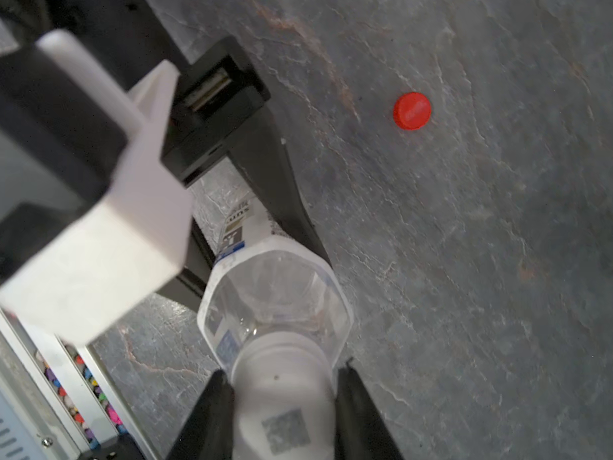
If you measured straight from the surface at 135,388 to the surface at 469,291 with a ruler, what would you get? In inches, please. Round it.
about 13 inches
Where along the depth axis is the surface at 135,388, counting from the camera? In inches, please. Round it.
about 12 inches
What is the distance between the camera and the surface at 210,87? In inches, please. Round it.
about 5 inches
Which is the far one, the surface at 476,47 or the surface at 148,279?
the surface at 476,47
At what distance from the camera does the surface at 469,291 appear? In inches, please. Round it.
about 14 inches
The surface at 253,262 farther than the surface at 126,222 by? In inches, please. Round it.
about 3 inches
